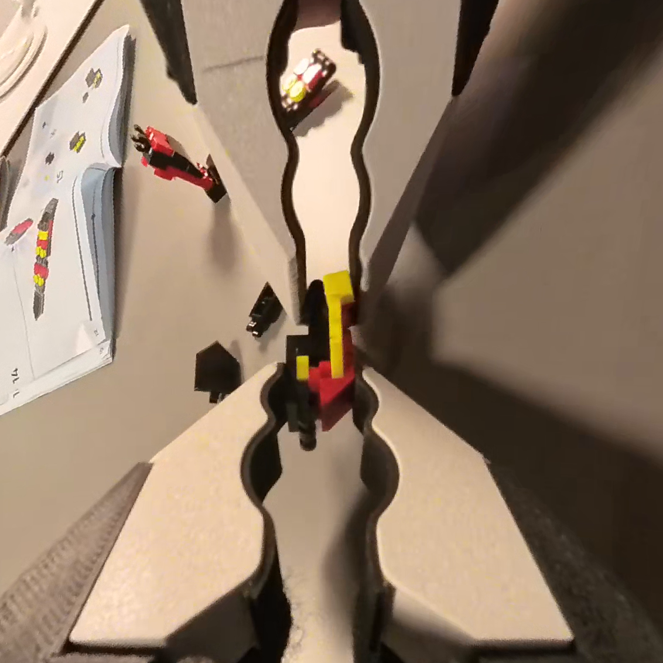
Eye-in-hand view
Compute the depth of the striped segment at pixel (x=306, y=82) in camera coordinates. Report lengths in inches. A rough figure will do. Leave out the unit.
9
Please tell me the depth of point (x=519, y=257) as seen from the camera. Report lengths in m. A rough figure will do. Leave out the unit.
0.16
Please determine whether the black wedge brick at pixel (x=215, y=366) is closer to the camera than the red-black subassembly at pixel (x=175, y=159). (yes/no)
Yes
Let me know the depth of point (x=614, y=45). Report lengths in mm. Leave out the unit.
176
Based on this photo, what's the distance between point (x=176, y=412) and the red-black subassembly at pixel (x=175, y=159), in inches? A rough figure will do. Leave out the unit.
4
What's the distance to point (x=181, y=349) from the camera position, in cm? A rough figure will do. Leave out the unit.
21
